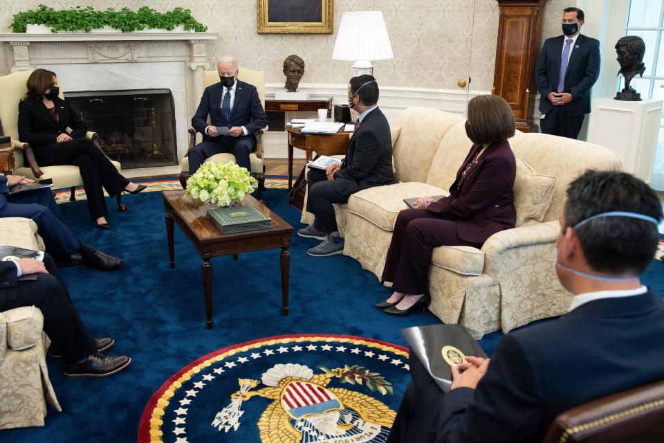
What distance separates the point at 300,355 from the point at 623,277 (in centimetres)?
198

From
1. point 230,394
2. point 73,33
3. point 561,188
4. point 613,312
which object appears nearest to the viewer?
point 613,312

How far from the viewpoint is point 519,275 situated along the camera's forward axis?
132 inches

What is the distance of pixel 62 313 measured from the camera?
2693 mm

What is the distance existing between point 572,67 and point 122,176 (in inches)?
157

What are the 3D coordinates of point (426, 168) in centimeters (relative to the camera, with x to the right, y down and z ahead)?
(68, -38, 456)

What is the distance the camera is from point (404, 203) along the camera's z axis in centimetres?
399

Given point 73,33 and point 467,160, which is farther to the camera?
point 73,33

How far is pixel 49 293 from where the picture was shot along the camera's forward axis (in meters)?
2.65

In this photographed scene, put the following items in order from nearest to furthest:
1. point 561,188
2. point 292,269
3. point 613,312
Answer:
point 613,312, point 561,188, point 292,269

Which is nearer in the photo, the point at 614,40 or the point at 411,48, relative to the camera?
the point at 614,40

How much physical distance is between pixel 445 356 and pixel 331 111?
547cm

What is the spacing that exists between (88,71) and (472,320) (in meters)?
5.21

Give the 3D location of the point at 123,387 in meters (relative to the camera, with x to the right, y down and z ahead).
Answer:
(-0.94, 0.75, 2.84)

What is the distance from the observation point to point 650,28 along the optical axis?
5.76m

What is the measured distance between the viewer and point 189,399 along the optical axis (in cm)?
274

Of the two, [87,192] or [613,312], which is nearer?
[613,312]

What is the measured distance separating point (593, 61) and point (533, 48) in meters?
0.64

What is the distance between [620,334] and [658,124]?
507cm

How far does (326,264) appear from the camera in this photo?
170 inches

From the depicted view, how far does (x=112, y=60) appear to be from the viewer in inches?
265

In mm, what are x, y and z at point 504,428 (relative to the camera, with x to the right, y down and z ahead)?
(363, 436, 1329)

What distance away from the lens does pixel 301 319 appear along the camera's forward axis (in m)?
3.50
